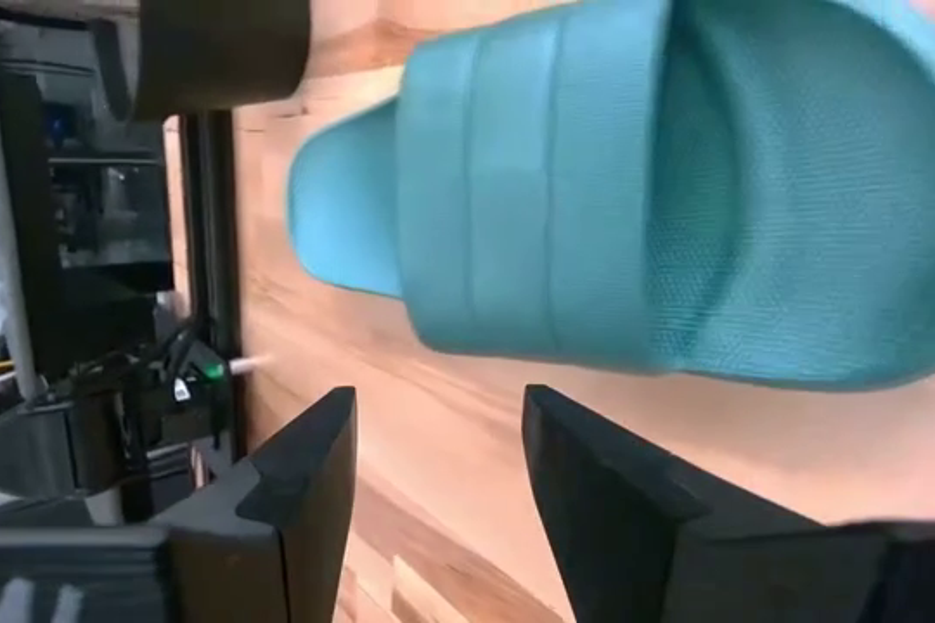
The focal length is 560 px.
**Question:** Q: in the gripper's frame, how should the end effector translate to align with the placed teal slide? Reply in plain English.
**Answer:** Roughly 45 mm right and 37 mm up.

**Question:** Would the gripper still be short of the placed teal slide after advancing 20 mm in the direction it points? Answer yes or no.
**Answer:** yes

